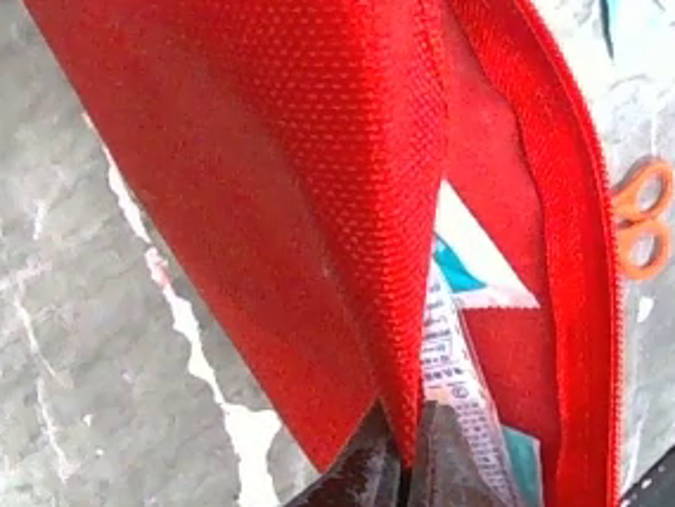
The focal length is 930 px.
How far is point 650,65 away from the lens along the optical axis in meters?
0.334

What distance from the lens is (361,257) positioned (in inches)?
4.27

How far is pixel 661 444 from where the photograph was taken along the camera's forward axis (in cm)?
38.2

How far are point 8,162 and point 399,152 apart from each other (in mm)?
133

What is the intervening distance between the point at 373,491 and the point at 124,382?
0.477 feet

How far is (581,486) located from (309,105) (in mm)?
108

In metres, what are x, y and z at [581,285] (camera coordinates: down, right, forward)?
(0.006, 0.046, 0.171)

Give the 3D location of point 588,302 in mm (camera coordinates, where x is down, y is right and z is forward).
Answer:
(9, 48, 172)

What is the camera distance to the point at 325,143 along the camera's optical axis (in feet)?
0.339

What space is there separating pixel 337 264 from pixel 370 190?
0.011m

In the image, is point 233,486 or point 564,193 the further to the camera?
point 233,486

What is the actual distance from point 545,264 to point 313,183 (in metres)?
0.078

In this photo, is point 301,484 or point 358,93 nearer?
point 358,93

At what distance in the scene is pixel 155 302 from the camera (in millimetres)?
238

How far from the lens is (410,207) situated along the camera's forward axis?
0.110m

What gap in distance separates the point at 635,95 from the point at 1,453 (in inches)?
9.47

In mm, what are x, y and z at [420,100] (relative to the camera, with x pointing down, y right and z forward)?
(-17, 10, 106)

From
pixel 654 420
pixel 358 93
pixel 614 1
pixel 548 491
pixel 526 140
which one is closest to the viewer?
pixel 358 93

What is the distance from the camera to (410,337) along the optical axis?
0.115 m

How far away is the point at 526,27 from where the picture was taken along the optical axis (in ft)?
0.461

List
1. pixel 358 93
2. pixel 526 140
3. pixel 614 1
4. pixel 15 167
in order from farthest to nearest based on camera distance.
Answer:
pixel 614 1, pixel 15 167, pixel 526 140, pixel 358 93

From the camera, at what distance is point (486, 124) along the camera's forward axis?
0.519ft
